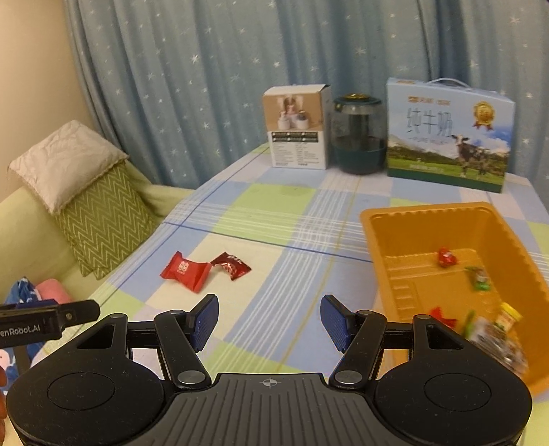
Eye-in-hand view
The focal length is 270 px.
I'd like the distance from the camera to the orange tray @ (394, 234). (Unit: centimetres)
Looks like 33.0 cm.
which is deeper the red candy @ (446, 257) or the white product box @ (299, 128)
Probably the white product box.
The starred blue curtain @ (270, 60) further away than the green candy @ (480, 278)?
Yes
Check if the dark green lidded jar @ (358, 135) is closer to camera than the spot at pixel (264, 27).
Yes
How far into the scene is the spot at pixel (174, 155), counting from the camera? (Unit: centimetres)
The depth is 113.1 cm.
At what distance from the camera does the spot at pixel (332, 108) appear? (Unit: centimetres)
51.8 cm.
